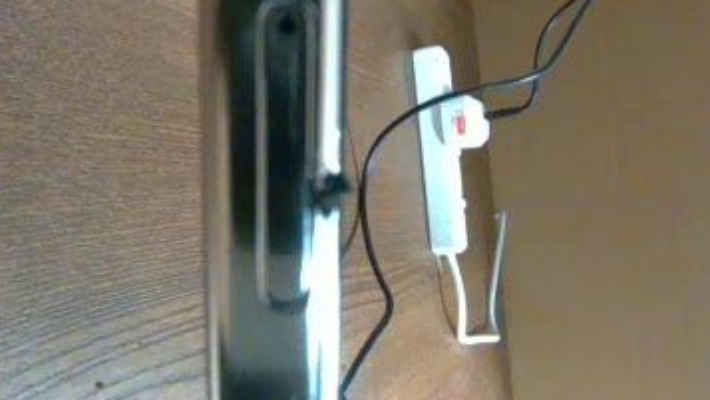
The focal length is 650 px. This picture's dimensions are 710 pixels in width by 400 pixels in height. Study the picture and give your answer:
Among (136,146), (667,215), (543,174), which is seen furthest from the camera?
(543,174)

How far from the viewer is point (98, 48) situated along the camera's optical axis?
0.232m

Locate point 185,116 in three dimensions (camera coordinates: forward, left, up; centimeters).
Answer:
(28.2, 7.6, 3.7)

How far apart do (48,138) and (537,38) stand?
91.0 cm

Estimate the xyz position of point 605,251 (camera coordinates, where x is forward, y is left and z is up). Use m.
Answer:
(0.960, -0.354, -0.073)

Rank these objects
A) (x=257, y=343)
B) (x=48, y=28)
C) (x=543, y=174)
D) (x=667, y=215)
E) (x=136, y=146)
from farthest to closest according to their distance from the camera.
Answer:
(x=543, y=174) > (x=667, y=215) > (x=136, y=146) > (x=48, y=28) > (x=257, y=343)

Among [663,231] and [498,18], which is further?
[498,18]

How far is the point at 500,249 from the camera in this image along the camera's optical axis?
995 millimetres

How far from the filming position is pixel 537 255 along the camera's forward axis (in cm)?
99.5

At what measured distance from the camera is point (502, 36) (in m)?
1.023

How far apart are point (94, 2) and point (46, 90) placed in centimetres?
4.5

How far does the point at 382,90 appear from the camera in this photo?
554 millimetres

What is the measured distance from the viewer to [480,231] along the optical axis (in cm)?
89.2

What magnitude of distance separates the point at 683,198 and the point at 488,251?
0.268 meters

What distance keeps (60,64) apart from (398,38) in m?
0.443

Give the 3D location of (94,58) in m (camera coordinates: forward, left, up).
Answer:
(0.229, 0.096, 0.052)

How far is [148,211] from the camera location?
9.90 inches

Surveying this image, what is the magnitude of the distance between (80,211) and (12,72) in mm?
52

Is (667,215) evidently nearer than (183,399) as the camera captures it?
No

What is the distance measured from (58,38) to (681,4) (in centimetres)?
91.2

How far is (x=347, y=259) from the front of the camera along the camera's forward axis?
443 millimetres

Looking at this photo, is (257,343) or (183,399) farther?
(183,399)

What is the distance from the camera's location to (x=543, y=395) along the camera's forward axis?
99.8 cm
